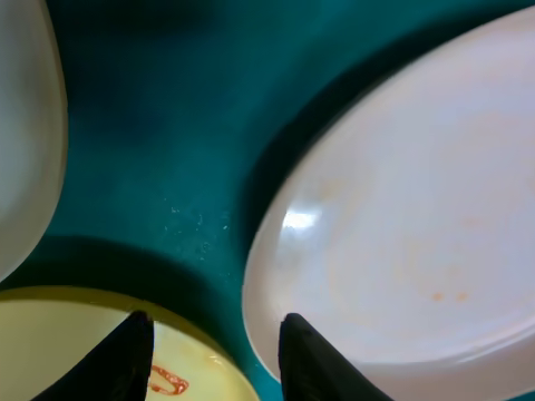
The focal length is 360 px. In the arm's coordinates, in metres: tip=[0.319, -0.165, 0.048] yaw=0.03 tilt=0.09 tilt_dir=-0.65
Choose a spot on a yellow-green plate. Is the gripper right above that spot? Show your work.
Yellow-green plate: pixel (5, 351)
Going straight down, the gripper lands at: (205, 221)
Error right in the picture ≈ -0.091 m
Error up in the picture ≈ -0.062 m
Picture right, in the arm's axes = (cos(yaw), sin(yaw)) = (cos(0.03), sin(0.03)) = (1.000, 0.030)
Picture up, in the arm's axes = (-sin(yaw), cos(yaw)) = (-0.030, 1.000)
Move = error right * picture right + error up * picture up = -0.091 * (1.000, 0.030) + (-0.062) * (-0.030, 1.000) = (-0.089, -0.065) m
Goal = tip + move = (0.319, -0.165) + (-0.089, -0.065) = (0.230, -0.230) m
Distance to move = sqrt((-0.089)^2 + (-0.065)^2) = 0.110 m
Lined up (within 0.02 m)? 0.110 >= 0.02, so no
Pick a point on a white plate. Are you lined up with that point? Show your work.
White plate: pixel (427, 224)
Going straight down, the gripper lands at: (205, 221)
Error right in the picture ≈ 0.089 m
Error up in the picture ≈ -0.002 m
Picture right, in the arm's axes = (cos(yaw), sin(yaw)) = (cos(0.03), sin(0.03)) = (1.000, 0.030)
Picture up, in the arm's axes = (-sin(yaw), cos(yaw)) = (-0.030, 1.000)
Move = error right * picture right + error up * picture up = 0.089 * (1.000, 0.030) + (-0.002) * (-0.030, 1.000) = (0.089, 0.001) m
Goal = tip + move = (0.319, -0.165) + (0.089, 0.001) = (0.408, -0.164) m
Distance to move = sqrt(0.089^2 + 0.001^2) = 0.089 m
Lined up (within 0.02 m)? 0.089 >= 0.02, so no
